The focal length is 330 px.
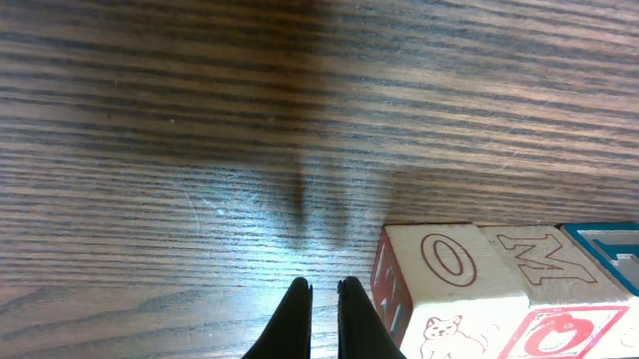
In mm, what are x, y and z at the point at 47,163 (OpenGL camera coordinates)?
(-69, 4, -81)

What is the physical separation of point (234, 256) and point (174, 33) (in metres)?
0.066

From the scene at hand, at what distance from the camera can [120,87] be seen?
0.072 m

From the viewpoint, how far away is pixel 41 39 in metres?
0.066

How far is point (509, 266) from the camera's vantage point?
3.55 inches

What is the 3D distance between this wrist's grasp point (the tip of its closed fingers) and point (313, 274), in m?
0.017

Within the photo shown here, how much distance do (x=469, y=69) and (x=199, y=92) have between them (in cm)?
6.3

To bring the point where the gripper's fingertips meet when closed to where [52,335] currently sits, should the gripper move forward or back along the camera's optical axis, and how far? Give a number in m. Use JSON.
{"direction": "forward", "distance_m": 0.024}

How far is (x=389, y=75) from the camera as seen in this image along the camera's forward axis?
7.6cm

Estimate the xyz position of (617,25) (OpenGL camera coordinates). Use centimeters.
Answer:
(6.7, 3.5, -7.3)

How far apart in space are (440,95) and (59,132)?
9.2 centimetres

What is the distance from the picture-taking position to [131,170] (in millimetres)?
84

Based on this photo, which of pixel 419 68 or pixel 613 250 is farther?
pixel 613 250

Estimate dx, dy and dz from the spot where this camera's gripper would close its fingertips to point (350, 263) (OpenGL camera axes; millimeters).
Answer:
(11, 5, -15)

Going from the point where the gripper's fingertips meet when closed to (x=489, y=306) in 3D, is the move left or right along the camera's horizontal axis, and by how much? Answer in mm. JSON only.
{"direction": "right", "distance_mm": 42}

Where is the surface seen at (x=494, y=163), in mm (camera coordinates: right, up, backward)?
(49, 5, -92)

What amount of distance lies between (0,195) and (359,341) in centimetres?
9.9

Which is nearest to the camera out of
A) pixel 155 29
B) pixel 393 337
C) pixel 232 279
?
pixel 155 29

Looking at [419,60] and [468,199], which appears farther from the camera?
[468,199]

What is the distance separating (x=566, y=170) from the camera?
95 millimetres

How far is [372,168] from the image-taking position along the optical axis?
90mm

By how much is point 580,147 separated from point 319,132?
7.5 cm

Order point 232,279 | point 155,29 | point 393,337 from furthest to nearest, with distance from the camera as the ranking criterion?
point 232,279
point 393,337
point 155,29

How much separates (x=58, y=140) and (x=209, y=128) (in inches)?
1.43

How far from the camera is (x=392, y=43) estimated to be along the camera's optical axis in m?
0.072

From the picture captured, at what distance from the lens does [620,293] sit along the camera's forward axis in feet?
0.278
